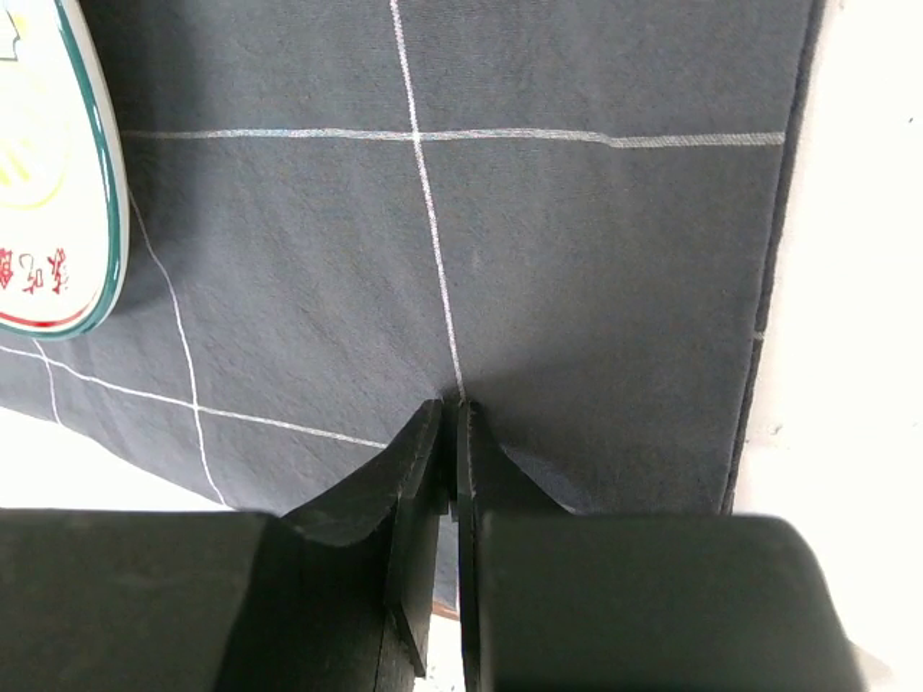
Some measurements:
**Question:** What forward distance along the gripper's pointing direction separates the fingertips from the plate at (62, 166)?
**Answer:** Around 4.9 cm to go.

**Question:** Please report the left/right offset of the plate from the gripper.
**Answer:** 10.4 cm left to line up with the plate.

